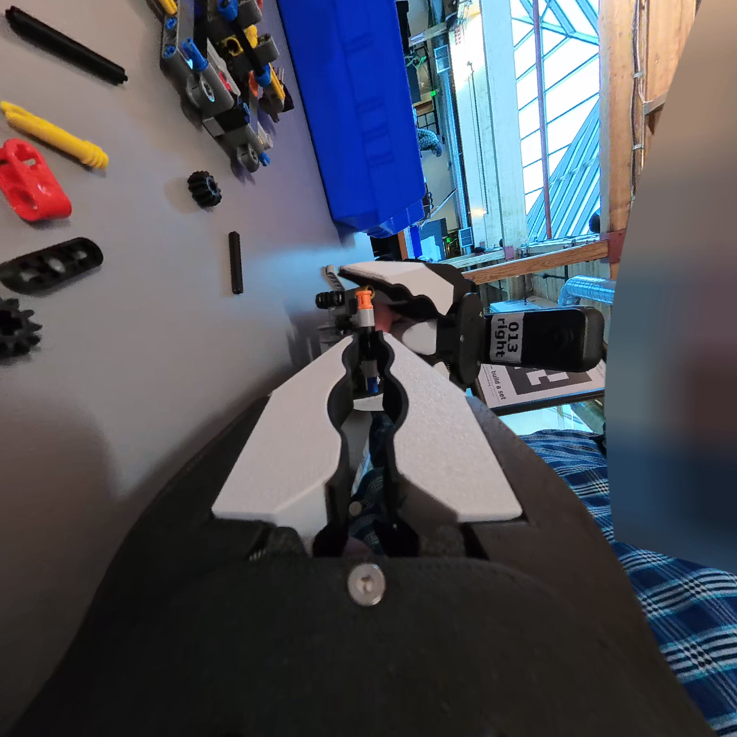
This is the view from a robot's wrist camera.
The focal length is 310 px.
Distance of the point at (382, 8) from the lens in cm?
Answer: about 26.6 cm
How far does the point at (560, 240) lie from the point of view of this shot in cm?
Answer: about 481.0 cm
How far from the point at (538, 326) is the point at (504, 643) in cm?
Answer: about 22.4 cm
